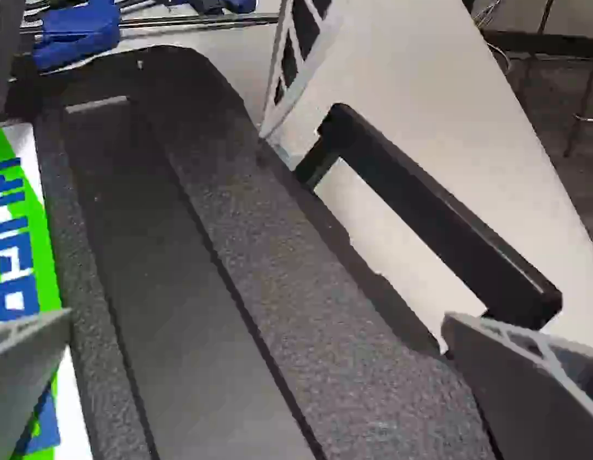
Operator: Let me know how far beyond pixel [84, 366] pixel [159, 208] sits along the viewing direction.
Robot: 4.0 cm.
Operator: What's the distance to pixel [458, 436] from the camera position?
Robot: 9.9 cm.
Operator: Tell me: pixel [400, 280] or pixel [39, 432], which is nearer the camera?
Robot: Pixel [39, 432].
Operator: depth of pixel [254, 388]
Robot: 11.0 cm.
